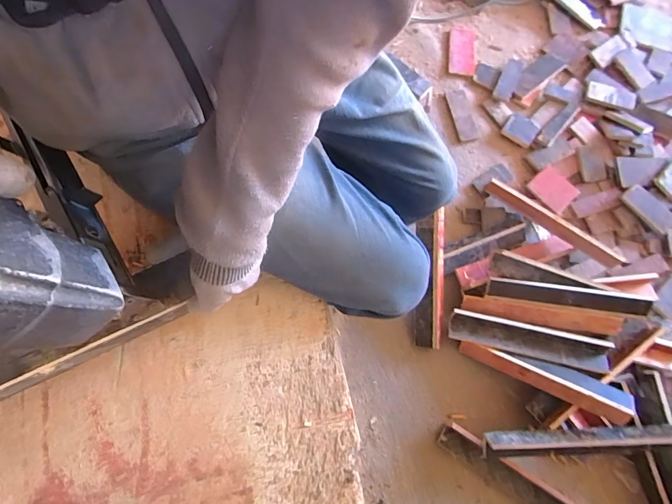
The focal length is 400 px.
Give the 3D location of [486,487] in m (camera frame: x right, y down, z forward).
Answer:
(0.358, 0.572, 0.999)

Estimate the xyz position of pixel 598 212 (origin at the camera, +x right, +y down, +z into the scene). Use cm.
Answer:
(72.6, -10.9, 118.5)

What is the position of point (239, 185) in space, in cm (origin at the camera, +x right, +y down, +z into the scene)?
(-7.3, -4.9, 28.8)

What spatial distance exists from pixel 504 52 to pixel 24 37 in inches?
54.77

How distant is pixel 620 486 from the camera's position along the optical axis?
1021mm

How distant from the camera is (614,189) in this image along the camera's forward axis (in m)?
1.173

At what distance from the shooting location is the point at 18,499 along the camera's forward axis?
0.368m

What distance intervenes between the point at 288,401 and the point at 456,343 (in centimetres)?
76.1

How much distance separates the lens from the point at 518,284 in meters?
1.058

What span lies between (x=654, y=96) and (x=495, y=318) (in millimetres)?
858

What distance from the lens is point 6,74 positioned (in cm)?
28.4

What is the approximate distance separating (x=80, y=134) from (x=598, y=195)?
1.282 metres

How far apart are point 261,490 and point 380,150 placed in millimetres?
441

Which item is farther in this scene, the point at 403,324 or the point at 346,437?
the point at 403,324

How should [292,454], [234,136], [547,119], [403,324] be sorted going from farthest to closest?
[547,119] → [403,324] → [292,454] → [234,136]

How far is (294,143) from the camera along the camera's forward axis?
0.949ft

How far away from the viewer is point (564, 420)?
100.6cm

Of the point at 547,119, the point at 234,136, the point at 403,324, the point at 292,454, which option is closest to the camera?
the point at 234,136

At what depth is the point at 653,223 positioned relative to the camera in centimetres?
116.7

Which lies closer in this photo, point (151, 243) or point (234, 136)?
point (234, 136)

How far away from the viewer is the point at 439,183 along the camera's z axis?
1.989 ft

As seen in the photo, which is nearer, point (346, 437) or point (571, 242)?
point (346, 437)

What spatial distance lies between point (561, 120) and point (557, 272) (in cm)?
48.1
